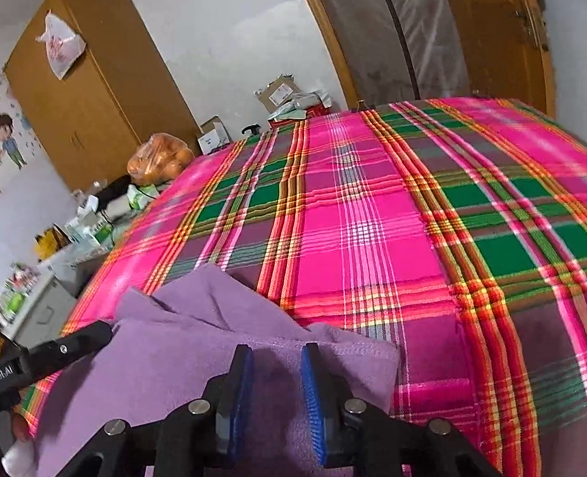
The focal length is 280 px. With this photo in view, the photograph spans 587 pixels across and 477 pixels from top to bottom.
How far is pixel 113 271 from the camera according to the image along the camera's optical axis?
1.066 feet

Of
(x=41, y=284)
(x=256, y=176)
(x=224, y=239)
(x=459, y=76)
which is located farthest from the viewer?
(x=459, y=76)

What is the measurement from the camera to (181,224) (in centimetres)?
34.5

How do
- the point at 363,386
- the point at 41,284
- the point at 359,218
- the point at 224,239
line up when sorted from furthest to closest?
the point at 41,284
the point at 224,239
the point at 359,218
the point at 363,386

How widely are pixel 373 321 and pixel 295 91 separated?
4.903 ft

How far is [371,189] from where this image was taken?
0.26m

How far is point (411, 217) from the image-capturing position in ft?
0.68

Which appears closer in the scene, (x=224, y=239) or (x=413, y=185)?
(x=413, y=185)

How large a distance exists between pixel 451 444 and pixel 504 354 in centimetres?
8.1

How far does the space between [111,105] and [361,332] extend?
1.51 meters

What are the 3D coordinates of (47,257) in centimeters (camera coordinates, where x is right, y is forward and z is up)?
(-137.1, 111.7, -4.3)

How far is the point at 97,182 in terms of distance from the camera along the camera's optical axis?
1103 millimetres

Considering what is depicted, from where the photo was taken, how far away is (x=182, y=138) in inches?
60.82

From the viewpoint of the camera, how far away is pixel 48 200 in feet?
4.28

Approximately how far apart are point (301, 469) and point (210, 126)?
1.86 metres

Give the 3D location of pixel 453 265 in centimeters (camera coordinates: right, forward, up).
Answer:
(10.1, 15.7, -1.4)

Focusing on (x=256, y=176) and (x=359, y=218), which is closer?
(x=359, y=218)

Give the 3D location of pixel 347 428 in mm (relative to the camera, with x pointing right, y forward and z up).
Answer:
(16, 65, -53)

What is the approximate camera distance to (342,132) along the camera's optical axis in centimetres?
42.2

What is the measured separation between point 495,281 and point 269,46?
1653mm

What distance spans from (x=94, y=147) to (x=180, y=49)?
2.619ft

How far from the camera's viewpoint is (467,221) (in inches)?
7.19

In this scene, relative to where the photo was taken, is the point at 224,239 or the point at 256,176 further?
the point at 256,176
